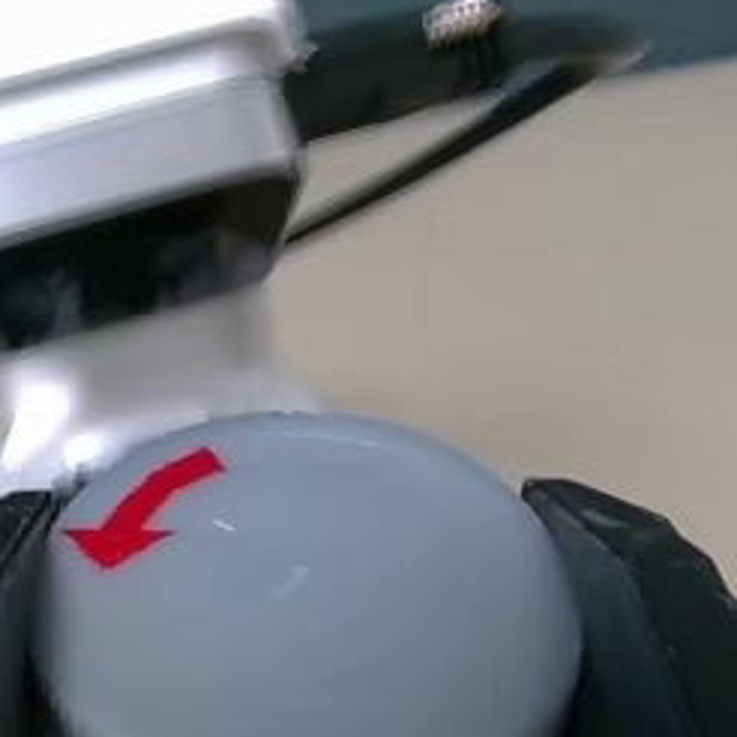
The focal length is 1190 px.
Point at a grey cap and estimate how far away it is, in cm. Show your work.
Position in the image: (310, 636)
Edge pixels: (37, 647), (579, 647)
Size in the image = 579 - 37 = 542 px
Real size ≈ 4.7 cm
Depth = focal length × real size / size in the image = 1190 × 4.7 / 542 = 10.3 cm
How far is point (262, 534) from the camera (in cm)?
11.0
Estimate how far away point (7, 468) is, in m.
0.17
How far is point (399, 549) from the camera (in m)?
0.11
